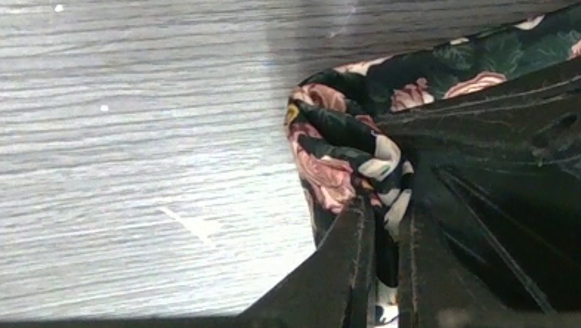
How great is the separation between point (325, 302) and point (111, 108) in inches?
4.52

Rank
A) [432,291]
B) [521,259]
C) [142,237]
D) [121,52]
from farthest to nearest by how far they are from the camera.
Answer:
1. [142,237]
2. [121,52]
3. [521,259]
4. [432,291]

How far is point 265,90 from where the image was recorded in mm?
185

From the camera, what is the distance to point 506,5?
0.578ft

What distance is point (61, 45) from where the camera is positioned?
0.554 ft

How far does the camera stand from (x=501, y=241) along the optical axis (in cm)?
13.1

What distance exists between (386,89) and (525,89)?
53 millimetres

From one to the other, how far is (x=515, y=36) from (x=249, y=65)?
7.6 centimetres

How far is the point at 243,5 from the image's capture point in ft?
0.549

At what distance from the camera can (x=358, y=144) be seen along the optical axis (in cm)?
14.8

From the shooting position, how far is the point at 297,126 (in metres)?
0.160

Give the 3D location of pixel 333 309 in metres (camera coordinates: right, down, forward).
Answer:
(0.006, 0.019, 0.083)

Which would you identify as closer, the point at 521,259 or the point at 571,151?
the point at 571,151

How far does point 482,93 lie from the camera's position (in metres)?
0.141

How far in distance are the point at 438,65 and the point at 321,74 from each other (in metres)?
0.033

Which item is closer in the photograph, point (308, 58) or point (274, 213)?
point (308, 58)

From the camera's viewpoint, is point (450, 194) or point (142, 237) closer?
point (450, 194)

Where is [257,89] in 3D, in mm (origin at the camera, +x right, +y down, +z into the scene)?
(-9, -21, 185)

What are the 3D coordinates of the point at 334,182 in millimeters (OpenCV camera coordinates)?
(11, 4, 149)

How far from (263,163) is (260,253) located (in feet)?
0.132

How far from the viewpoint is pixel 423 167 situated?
0.143 m

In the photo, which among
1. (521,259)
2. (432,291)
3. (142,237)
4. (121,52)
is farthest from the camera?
(142,237)

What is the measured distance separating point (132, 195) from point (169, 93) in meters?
0.038
